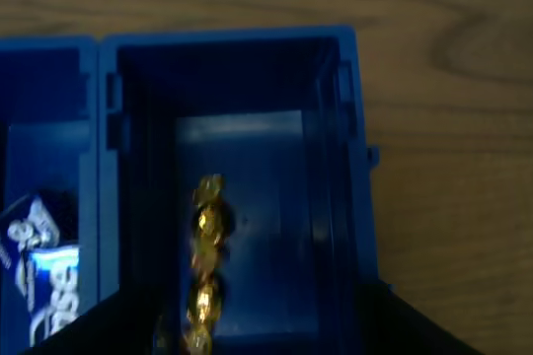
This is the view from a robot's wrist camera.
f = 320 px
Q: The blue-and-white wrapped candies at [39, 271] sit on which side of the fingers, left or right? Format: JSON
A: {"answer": "left"}
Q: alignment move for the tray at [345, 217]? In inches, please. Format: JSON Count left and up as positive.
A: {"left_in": -1.3, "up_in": 0.1}
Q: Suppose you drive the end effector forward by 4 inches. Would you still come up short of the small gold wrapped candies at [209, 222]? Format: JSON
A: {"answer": false}
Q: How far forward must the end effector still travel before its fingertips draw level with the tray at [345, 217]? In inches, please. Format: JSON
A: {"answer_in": 1.2}
